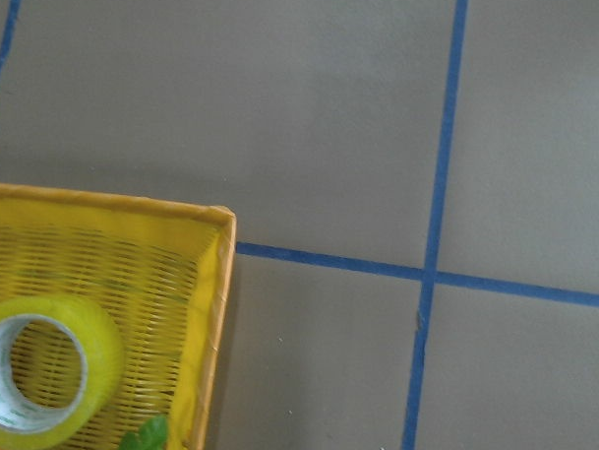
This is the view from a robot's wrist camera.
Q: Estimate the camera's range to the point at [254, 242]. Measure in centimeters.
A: 38.6 centimeters
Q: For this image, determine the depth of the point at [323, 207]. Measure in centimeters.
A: 38.6 centimeters
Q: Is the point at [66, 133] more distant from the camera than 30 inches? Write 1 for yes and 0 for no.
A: 0
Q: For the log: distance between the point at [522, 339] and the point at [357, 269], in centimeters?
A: 14.3 centimeters
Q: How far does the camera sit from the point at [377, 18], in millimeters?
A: 400 millimeters
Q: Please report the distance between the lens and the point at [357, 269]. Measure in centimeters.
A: 37.9 centimeters
